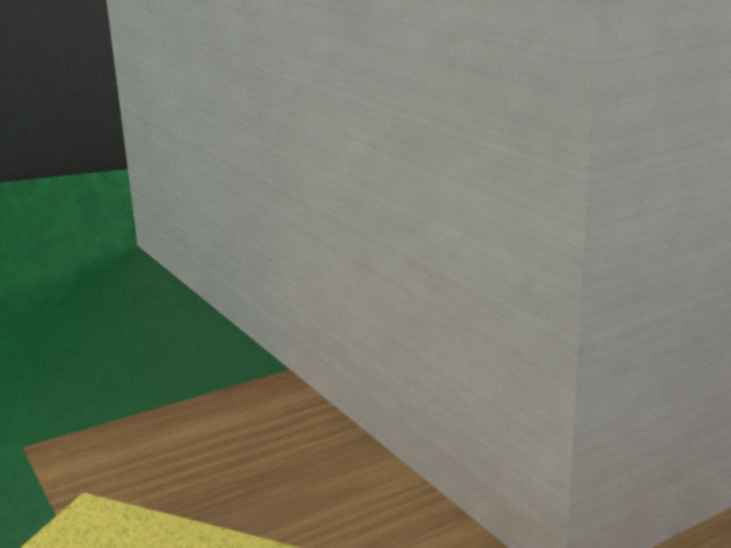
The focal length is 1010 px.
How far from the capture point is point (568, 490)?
0.324 meters

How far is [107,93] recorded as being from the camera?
0.807 metres

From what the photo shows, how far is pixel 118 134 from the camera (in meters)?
0.822

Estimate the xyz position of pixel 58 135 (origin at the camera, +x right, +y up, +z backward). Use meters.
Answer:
(-0.246, 0.111, -0.809)

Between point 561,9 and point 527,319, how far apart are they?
0.098 metres

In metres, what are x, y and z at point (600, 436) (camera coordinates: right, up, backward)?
(0.075, -0.052, -0.323)

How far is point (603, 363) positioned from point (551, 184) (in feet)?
0.195

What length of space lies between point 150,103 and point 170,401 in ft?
0.623

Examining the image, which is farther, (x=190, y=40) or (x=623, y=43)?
(x=190, y=40)

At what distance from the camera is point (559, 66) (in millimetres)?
282

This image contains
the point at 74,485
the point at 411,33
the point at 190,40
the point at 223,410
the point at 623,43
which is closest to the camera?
the point at 623,43

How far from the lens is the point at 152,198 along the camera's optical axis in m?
0.606

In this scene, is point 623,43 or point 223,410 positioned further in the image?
point 223,410

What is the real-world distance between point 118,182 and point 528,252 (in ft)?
1.742

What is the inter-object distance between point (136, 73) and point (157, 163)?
53 millimetres

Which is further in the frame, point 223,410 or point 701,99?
point 223,410

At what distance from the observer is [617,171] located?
0.288m

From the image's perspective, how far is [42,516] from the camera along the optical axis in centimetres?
38.8

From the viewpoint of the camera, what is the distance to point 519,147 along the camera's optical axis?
0.305m

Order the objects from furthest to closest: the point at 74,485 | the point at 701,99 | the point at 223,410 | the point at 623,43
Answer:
the point at 223,410
the point at 74,485
the point at 701,99
the point at 623,43

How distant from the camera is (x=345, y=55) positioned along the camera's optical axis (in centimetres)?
37.8

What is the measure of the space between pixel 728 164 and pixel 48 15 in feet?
1.983

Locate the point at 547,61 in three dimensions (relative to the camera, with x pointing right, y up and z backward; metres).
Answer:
(0.052, 0.060, -0.285)
